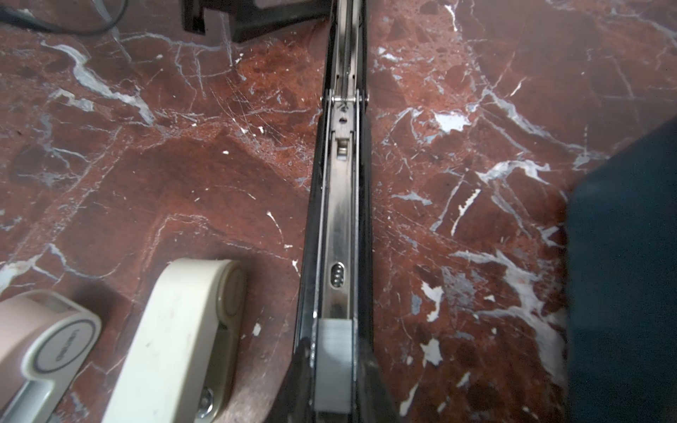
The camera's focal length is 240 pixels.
end effector tip to the cream small stapler seen at x=175, y=382 distance - 0.05 m
